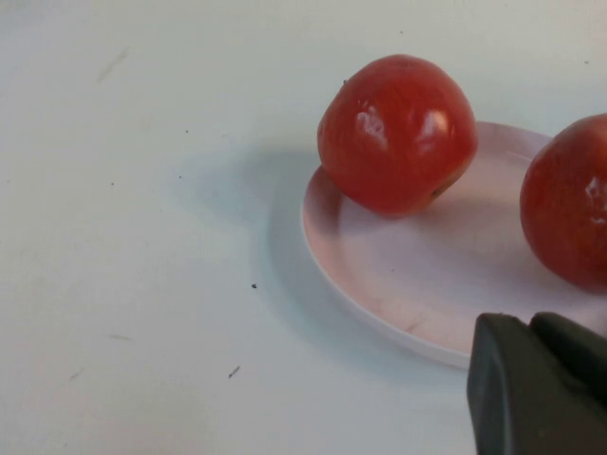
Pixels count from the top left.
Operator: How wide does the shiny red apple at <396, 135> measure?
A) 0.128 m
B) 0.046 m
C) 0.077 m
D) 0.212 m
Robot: C
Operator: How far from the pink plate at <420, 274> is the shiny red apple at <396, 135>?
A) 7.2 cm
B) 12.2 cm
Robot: A
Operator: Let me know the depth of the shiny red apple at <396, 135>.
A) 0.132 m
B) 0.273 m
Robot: B
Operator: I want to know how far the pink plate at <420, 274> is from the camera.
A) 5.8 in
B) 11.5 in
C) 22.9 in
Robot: B
